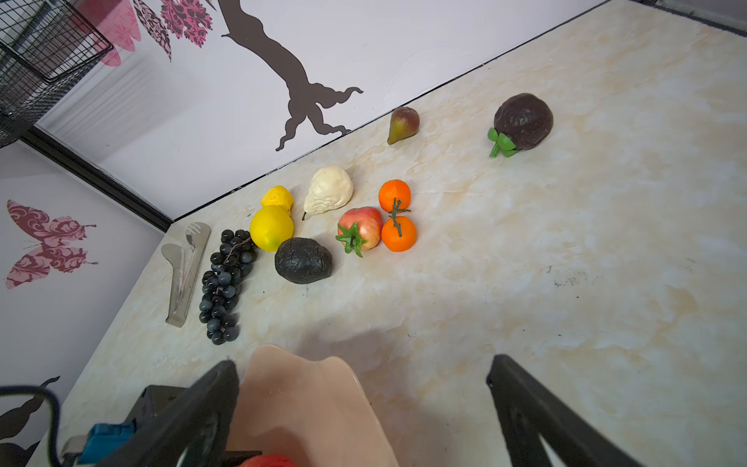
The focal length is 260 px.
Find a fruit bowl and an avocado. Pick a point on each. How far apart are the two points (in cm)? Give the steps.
Fruit bowl: at (304, 415), depth ≈ 24.6 cm
Avocado: at (302, 257), depth ≈ 33.9 cm
Offset in the image plane ≈ 13.0 cm
Depth offset = 33.9 − 24.6 = 9.3 cm
Straight-line distance = √(offset in the image plane² + depth offset²) = √(13.0² + 9.3²) = 16.0 cm
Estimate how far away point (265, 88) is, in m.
0.57
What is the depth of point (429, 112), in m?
0.48
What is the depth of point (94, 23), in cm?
47.9
